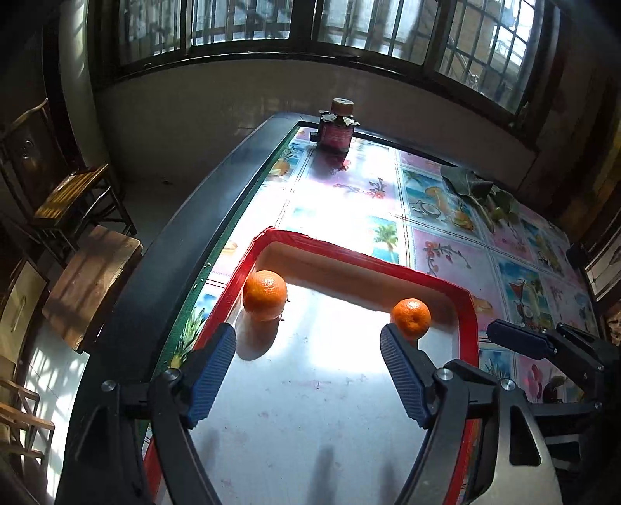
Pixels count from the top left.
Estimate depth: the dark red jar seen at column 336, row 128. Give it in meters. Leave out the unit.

0.334

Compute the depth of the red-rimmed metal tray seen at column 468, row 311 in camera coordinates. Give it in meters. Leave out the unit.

0.182

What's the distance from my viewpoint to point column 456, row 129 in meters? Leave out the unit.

0.871

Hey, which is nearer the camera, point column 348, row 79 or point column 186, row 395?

point column 186, row 395

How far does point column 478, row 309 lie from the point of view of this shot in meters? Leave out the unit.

0.213

